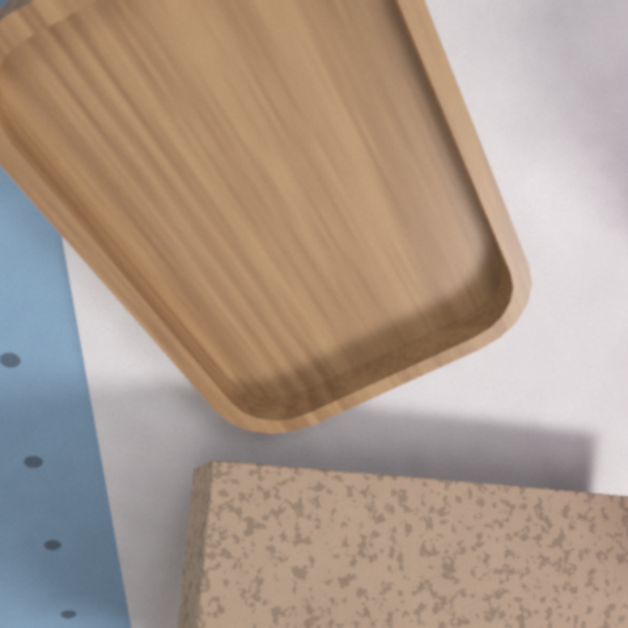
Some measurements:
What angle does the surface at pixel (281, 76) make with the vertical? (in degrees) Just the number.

90

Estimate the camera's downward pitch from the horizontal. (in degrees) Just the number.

51

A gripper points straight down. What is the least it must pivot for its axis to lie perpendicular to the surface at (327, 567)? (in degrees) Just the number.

53

